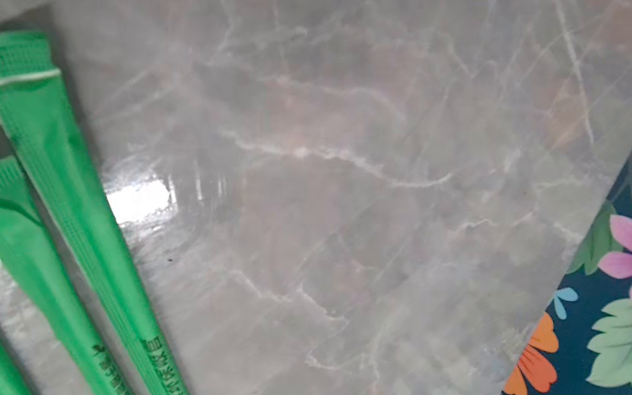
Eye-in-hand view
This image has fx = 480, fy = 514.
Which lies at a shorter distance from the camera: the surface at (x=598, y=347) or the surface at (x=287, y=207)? The surface at (x=287, y=207) is closer to the camera.
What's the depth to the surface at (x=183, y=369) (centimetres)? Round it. Depth: 15 cm.
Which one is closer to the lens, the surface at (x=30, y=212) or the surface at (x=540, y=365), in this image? Pretty sure it's the surface at (x=30, y=212).
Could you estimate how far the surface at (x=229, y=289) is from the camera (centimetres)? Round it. I'd say 14 cm.
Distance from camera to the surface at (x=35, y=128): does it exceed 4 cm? Yes
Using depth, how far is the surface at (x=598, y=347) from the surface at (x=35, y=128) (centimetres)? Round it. 36 cm
